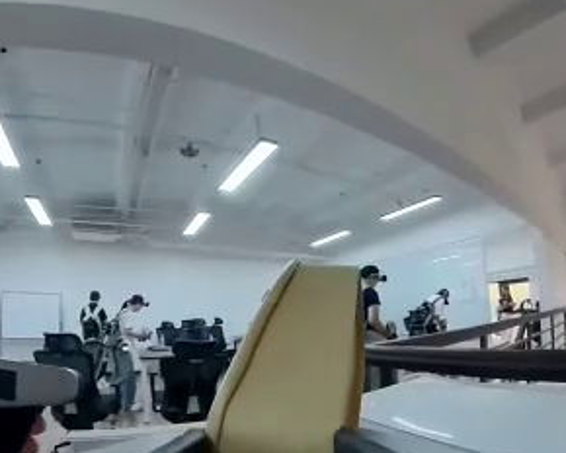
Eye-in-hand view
Q: distance between pixel (512, 63) and pixel (418, 45)?
A. 3.14 m
B. 1.85 m
C. 5.33 m
B
Pixel (418, 45) — depth?
A. 2.03 m
B. 3.42 m
A
In the actual world, pixel (75, 77) is how far from pixel (120, 442)?
A. 3.43 m
B. 4.89 m
C. 2.40 m
A
How far does pixel (395, 135) sit from pixel (362, 77)?
A. 0.43 m
B. 0.23 m
A
what is distance of pixel (120, 442) to the camera
A. 0.27 m
B. 0.13 m
C. 0.19 m
A
distance from camera to pixel (395, 135)?
A. 1.73 m
B. 3.60 m
C. 0.84 m
D. 7.46 m
A
Please report the distance between the lens and pixel (75, 77).
A. 2.52 m
B. 8.12 m
C. 1.40 m
D. 4.52 m
A
What depth does the camera see pixel (362, 77) at?
A. 1.47 m
B. 0.55 m
C. 0.90 m
D. 0.34 m
A
